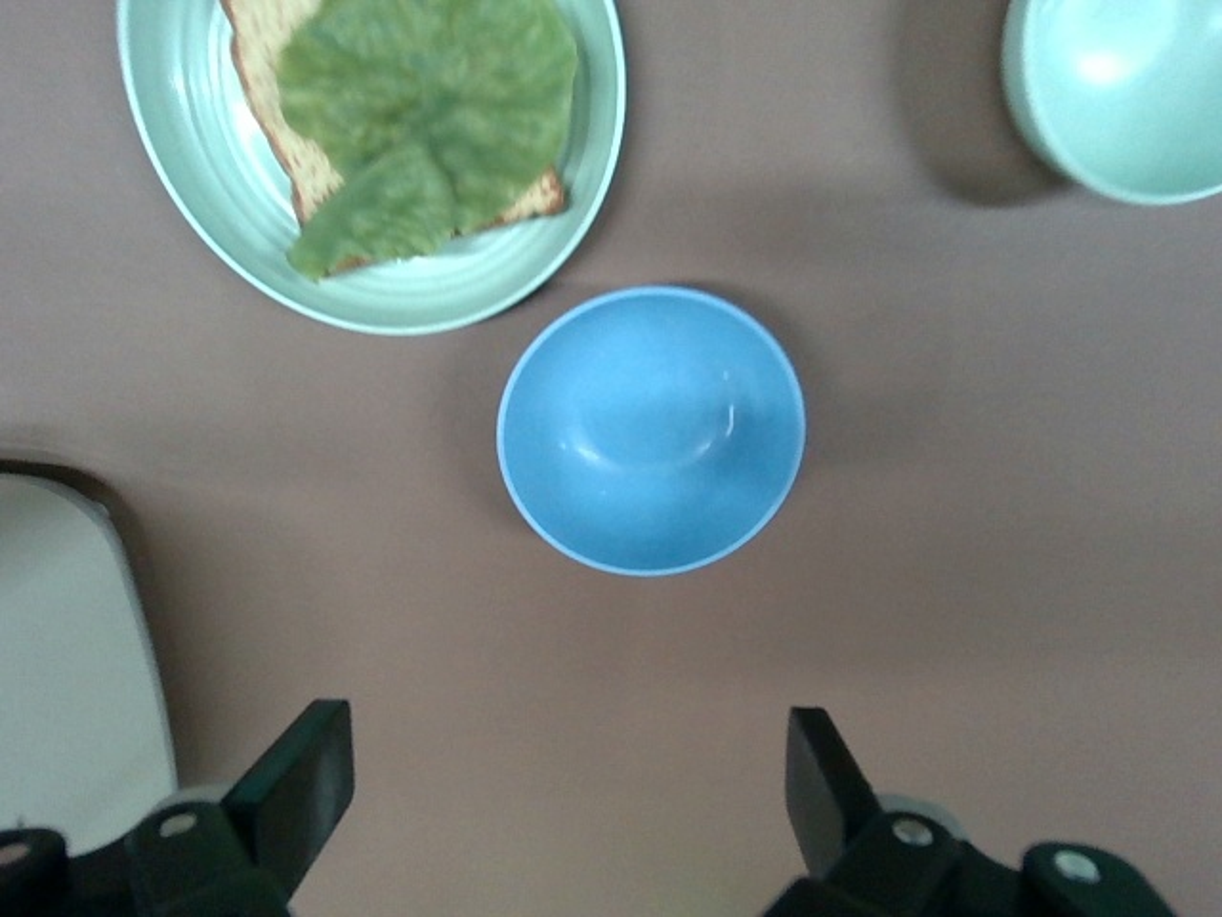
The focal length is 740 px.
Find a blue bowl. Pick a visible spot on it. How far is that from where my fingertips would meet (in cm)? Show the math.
Where the fingertips would meet: at (570, 746), depth ≈ 16.4 cm
Blue bowl: at (652, 430), depth ≈ 37.2 cm
Ahead = object depth - fingertip depth = 37.2 - 16.4 = 20.8 cm
Right of the fingertips ≈ 2.8 cm
Down from the fingertips ≈ -8.0 cm
Total distance = √(ahead² + right² + down²) = √(20.8² + 2.8² + (-8.0)²) = 22.5 cm
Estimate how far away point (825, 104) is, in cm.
32.6
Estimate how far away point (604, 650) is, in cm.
43.0
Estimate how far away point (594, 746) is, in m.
0.456
